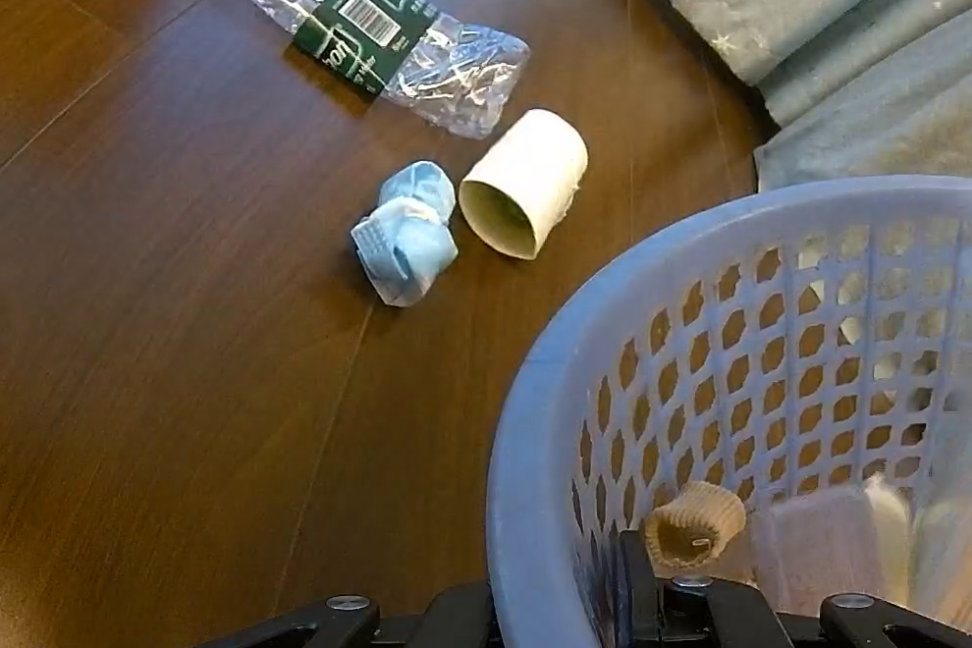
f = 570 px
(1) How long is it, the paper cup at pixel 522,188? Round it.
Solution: 9 cm
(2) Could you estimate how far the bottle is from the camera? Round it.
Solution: 30 cm
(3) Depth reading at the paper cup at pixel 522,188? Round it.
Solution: 30 cm
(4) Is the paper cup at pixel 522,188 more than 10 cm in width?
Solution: no
